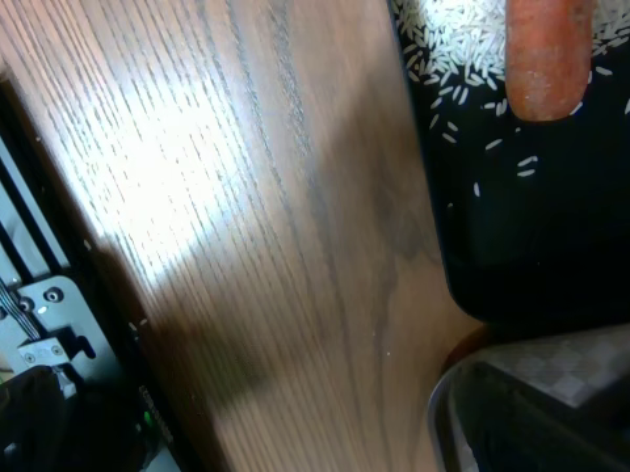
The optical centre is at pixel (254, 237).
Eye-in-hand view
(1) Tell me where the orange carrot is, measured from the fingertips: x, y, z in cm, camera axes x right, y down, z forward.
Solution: (11.0, -11.2, 6.1)
